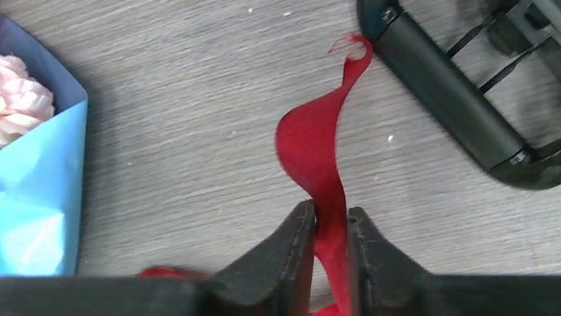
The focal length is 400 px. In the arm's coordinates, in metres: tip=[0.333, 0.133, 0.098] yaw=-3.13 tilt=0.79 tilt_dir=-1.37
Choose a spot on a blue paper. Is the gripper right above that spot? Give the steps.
Blue paper: pixel (12, 200)
Going straight down, the gripper lands at: (329, 215)
Gap right in the image ≈ -0.185 m
Gap up in the image ≈ -0.008 m (measured parallel to the ground, though from here the point appears above the landing spot)
Image right, in the arm's axes = (cos(yaw), sin(yaw)) = (cos(-3.13), sin(-3.13)) = (-1.000, -0.012)
Image up, in the arm's axes = (-sin(yaw), cos(yaw)) = (0.012, -1.000)
Move = gap right * image right + gap up * image up = -0.185 * (-1.000, -0.012) + (-0.008) * (0.012, -1.000) = (0.185, 0.010) m
Target = tip + move = (0.333, 0.133) + (0.185, 0.010) = (0.518, 0.143) m
Length of the move = sqrt(0.185^2 + 0.010^2) = 0.185 m
Lined up (within 0.02 m)? 0.185 >= 0.02, so no
